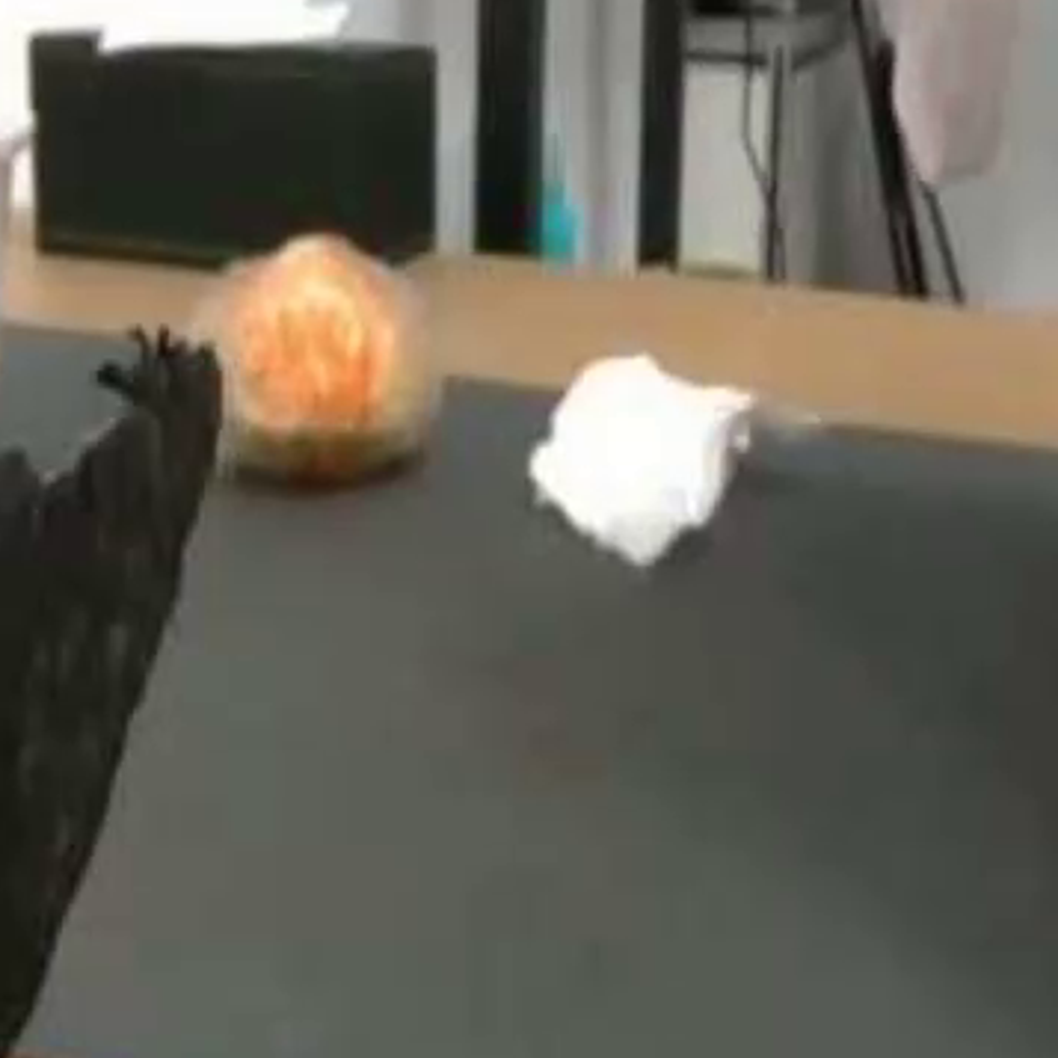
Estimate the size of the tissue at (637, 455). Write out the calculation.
Actual size ≈ 6.5 cm
Edges: (592, 540), (681, 376)
Size in the image = √((681 − 592)² + (540 − 376)²) = 187 px
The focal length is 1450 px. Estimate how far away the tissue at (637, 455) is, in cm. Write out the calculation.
Distance = focal length × actual size ÷ size in the image = 1450 × 6.5 ÷ 187 = 50.4 cm
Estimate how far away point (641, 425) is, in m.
0.513
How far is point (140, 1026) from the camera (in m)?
0.258
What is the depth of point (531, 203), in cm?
105.5
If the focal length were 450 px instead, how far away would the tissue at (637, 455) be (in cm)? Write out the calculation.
Distance = focal length × actual size ÷ size in the image = 450 × 6.5 ÷ 187 = 15.6 cm
